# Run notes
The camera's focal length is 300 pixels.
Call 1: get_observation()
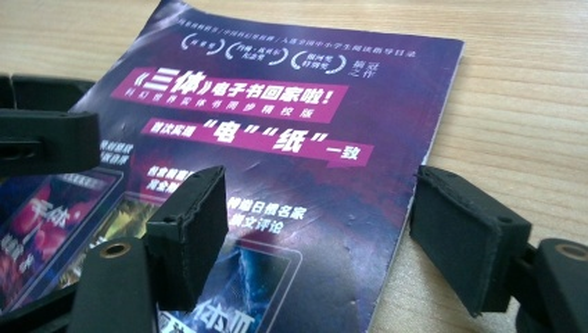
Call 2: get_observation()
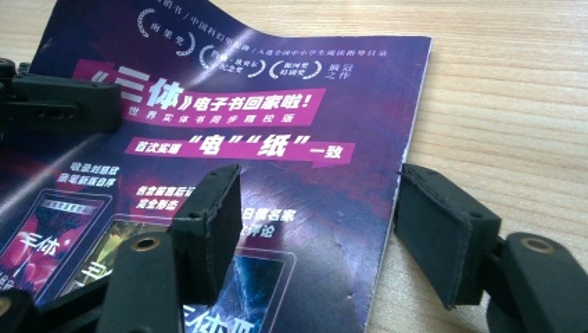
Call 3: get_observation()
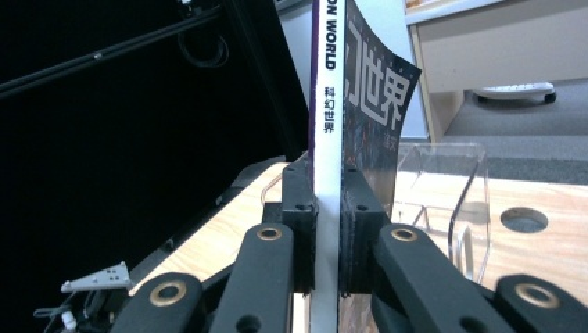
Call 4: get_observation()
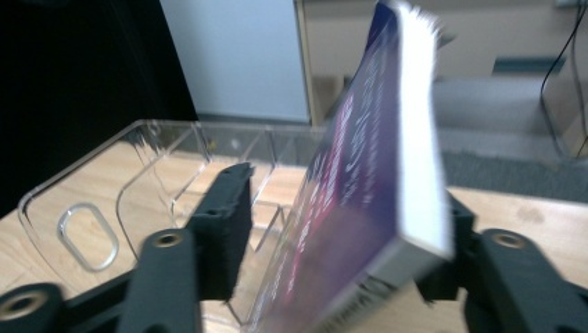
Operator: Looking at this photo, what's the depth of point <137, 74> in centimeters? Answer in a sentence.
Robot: Relative to the camera, point <137, 74> sits at a depth of 147.7 centimeters.
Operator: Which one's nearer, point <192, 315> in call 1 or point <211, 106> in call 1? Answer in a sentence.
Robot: Of point <192, 315> in call 1 and point <211, 106> in call 1, the one in front from the camera's view is point <192, 315> in call 1.
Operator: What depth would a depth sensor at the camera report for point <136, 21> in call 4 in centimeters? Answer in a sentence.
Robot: Seen from the camera, point <136, 21> in call 4 lies at a depth of 139.6 centimeters.
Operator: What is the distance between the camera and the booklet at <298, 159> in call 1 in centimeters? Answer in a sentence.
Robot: From the look of it, the booklet at <298, 159> in call 1 is 12.1 centimeters from the camera.
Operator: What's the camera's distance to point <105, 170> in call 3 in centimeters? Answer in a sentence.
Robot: Point <105, 170> in call 3 appears at a camera distance of 131.2 centimeters.
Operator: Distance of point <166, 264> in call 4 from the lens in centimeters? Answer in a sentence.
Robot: From the look of it, point <166, 264> in call 4 is 6.3 centimeters from the camera.
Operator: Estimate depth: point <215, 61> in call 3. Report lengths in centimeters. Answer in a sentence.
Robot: The image puts point <215, 61> in call 3 at a depth of 162.2 centimeters.
